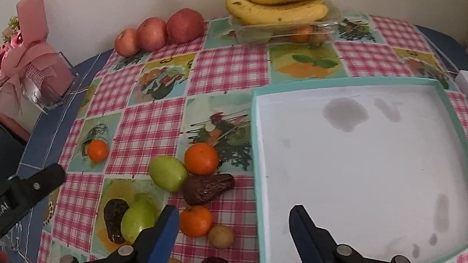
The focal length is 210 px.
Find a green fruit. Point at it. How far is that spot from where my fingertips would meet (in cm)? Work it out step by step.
Where the fingertips would meet: pixel (234, 212), depth ≈ 12.9 cm
Green fruit: pixel (167, 172), depth ≈ 21.5 cm
Forward = object depth − fingertip depth = 21.5 − 12.9 = 8.6 cm
Right of the fingertips ≈ -6.9 cm
Down from the fingertips ≈ -1.8 cm
Total distance = √(forward² + right² + down²) = √(8.6² + (-6.9)² + (-1.8)²) = 11.2 cm
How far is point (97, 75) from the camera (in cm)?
41.6
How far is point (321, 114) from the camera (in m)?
0.234
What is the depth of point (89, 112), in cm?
35.6
